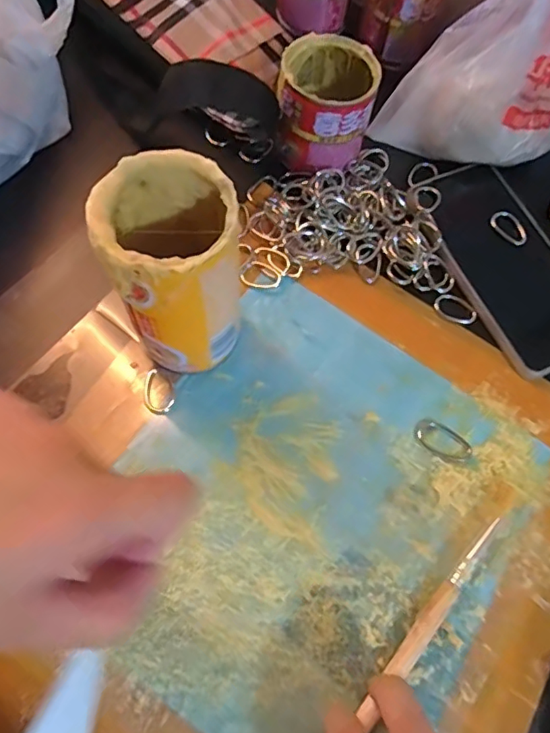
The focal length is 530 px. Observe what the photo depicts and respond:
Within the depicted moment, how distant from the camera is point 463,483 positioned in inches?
12.64

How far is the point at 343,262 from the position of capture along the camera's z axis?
37.5 centimetres

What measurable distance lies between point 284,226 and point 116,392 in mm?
163

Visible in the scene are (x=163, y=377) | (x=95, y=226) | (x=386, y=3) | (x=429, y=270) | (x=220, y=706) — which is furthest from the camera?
(x=386, y=3)

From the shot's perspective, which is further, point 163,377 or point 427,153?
point 427,153

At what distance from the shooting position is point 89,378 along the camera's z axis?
0.334 m

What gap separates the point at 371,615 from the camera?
290mm

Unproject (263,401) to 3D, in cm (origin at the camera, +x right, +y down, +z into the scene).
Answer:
(-0.7, 2.2, 33.4)

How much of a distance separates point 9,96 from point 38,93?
0.038 m

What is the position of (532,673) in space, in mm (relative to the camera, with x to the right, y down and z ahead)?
(138, 165, 286)

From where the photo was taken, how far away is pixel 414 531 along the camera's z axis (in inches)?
12.14

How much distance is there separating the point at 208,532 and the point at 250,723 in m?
0.095

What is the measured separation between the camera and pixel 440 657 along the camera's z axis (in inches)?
11.23

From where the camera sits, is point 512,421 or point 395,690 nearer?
point 395,690

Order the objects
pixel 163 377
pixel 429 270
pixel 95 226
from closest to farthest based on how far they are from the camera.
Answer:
pixel 95 226 < pixel 163 377 < pixel 429 270

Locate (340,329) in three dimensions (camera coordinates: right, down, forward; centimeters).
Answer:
(4.4, -2.5, 35.9)

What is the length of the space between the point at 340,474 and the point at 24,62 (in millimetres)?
354

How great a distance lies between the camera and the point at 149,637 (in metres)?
0.278

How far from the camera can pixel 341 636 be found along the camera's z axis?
0.936ft

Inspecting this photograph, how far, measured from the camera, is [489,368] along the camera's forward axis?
352 millimetres

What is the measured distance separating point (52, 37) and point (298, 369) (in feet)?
1.002

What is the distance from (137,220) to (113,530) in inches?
6.66

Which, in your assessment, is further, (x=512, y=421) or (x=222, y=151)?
(x=222, y=151)
